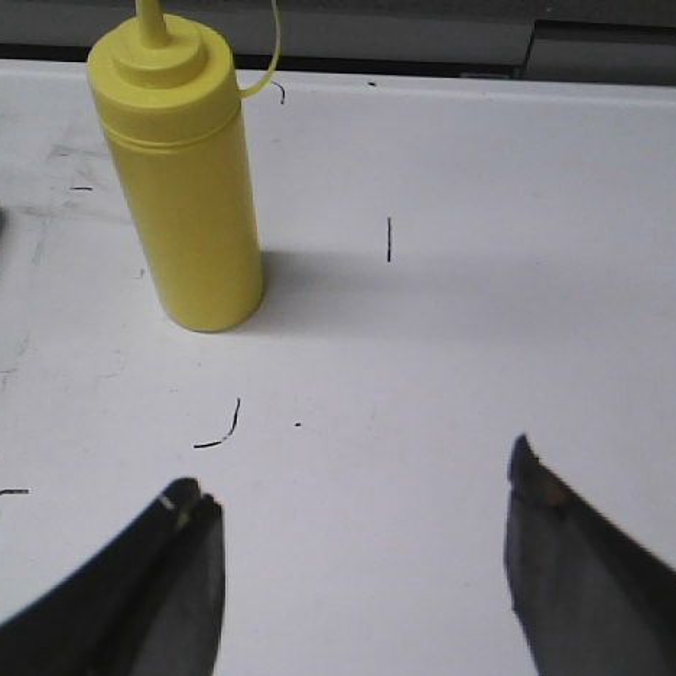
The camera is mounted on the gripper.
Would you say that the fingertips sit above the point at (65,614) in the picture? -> Yes.
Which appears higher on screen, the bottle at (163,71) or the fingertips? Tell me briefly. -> The bottle at (163,71) is higher in the image.
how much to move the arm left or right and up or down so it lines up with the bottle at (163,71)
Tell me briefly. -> You'd go 77 mm to the left and 67 mm up.
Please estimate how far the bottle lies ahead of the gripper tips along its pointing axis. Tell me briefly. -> 202 mm forward.
